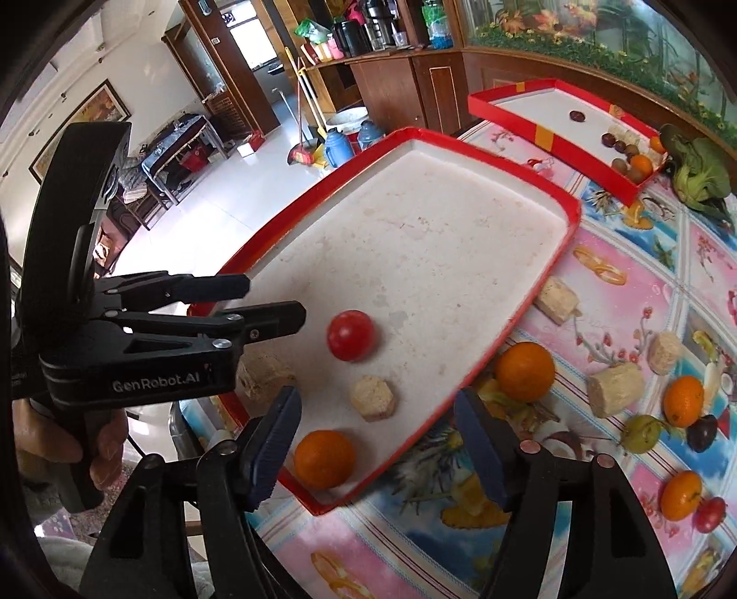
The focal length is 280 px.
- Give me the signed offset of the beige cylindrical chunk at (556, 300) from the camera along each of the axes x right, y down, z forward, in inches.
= [4.6, -0.4, 6.2]
